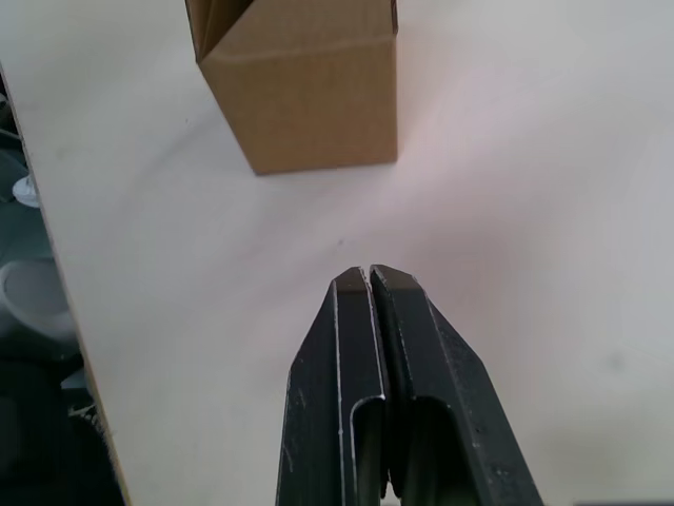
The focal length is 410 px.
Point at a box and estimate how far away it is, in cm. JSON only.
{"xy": [304, 95], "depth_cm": 14.6}
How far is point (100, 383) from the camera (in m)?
0.157
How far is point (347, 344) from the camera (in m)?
0.066
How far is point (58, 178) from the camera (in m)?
0.210
